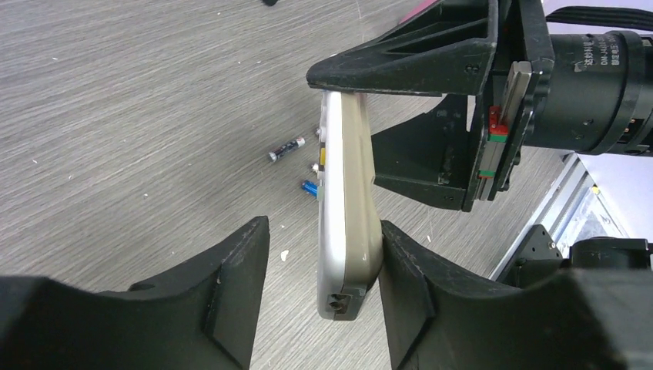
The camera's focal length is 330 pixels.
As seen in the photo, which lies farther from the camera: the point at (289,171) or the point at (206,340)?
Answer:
the point at (289,171)
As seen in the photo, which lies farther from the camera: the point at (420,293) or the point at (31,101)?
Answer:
the point at (31,101)
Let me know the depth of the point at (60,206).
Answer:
approximately 24.8 cm
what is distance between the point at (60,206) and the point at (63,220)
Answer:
approximately 1.0 cm
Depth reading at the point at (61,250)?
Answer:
approximately 24.1 cm
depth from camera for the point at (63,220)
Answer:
approximately 24.6 cm
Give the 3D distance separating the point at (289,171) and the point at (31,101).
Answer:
approximately 21.6 cm
